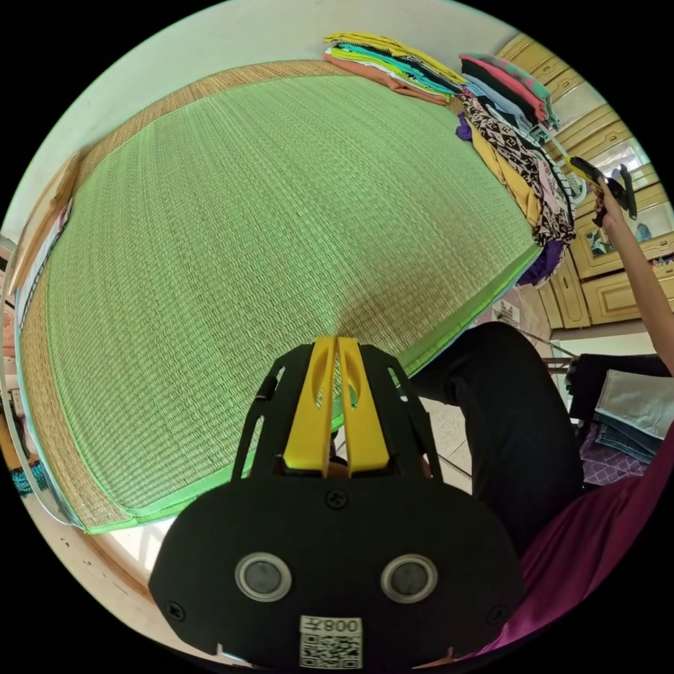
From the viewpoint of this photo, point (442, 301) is 0.203 m away.
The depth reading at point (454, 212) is 0.231 m.
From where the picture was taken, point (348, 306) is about 0.183 m away.
